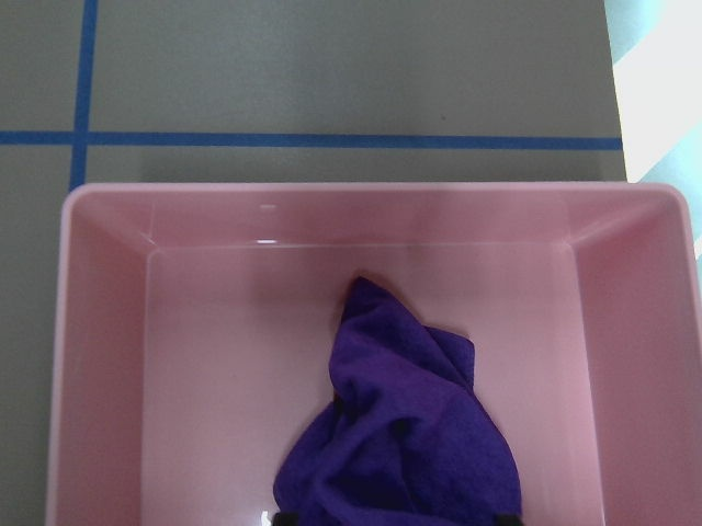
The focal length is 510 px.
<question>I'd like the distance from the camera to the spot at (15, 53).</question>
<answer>36.2 cm.</answer>
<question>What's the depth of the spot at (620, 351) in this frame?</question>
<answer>32.5 cm.</answer>
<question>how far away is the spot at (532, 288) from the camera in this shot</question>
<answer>36.2 cm.</answer>
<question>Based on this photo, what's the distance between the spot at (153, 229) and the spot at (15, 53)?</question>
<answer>18.8 cm.</answer>
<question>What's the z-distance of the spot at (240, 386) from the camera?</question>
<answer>33.2 cm.</answer>
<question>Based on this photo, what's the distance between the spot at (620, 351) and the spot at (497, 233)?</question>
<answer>10.8 cm.</answer>
